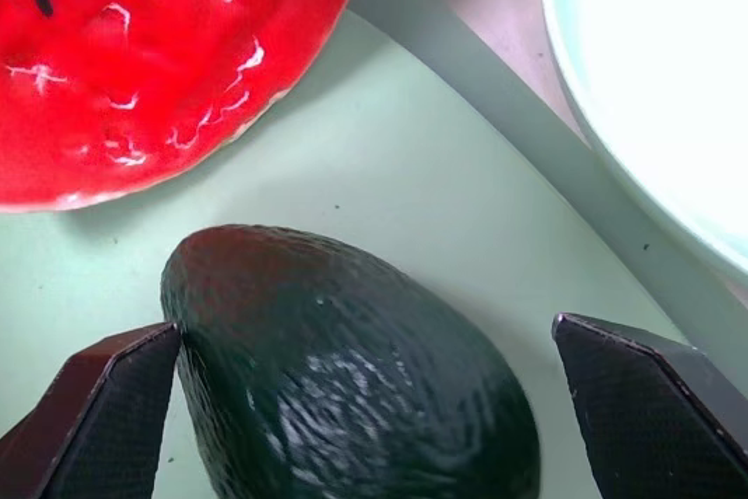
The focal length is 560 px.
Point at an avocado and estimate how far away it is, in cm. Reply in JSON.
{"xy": [364, 422], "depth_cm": 7.4}
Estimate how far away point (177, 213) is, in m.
0.14
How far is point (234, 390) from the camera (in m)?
0.08
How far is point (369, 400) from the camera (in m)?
0.07
